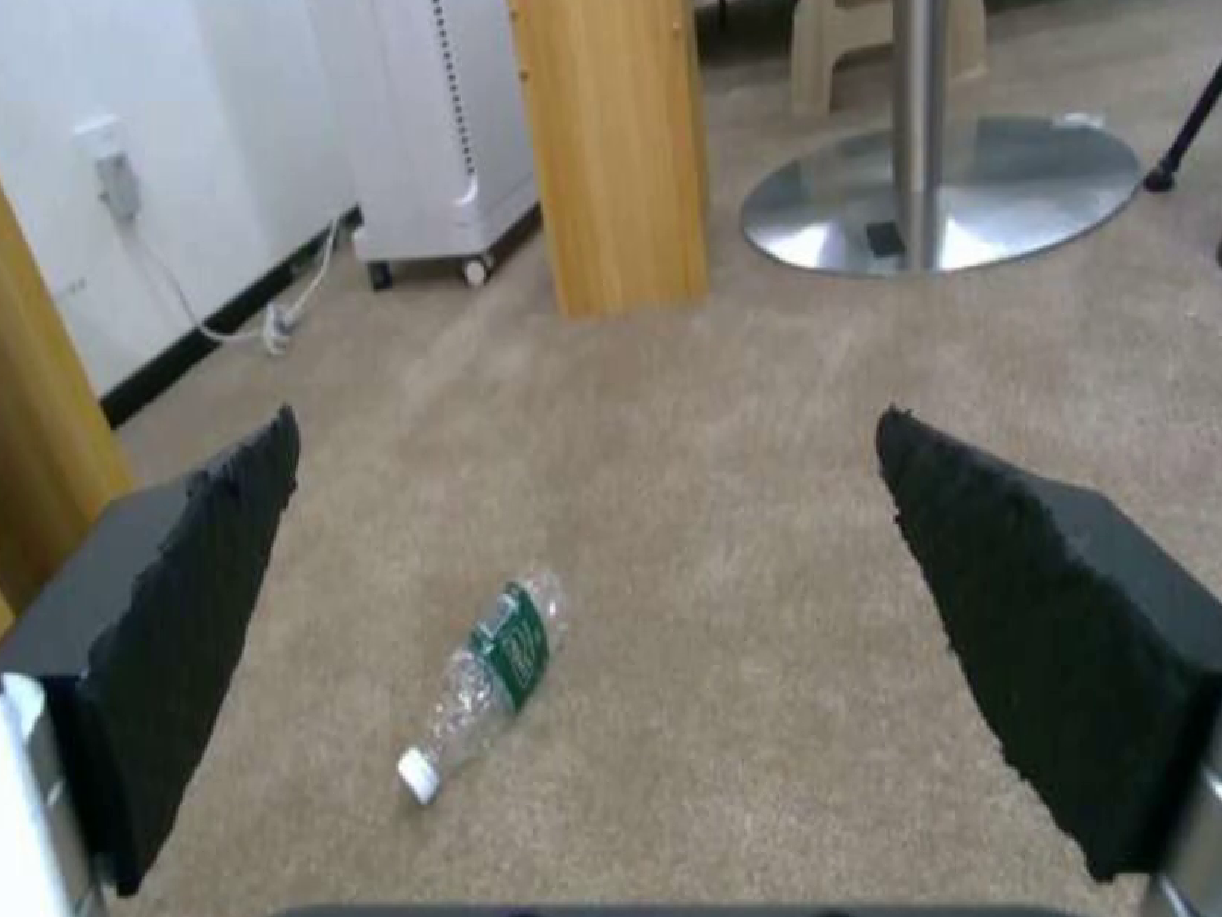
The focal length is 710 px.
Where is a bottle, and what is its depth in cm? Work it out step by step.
Location: (496, 671)
Edge pixels: (448, 662), (519, 710)
Size in the image = √((519 - 448)² + (710 - 662)²) = 86 px
True size ≈ 6.7 cm
Distance = focal length · true size / size in the image = 710 · 6.7 / 86 = 55.3 cm
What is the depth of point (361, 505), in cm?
89.7
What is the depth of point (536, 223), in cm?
152.3
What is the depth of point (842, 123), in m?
1.486
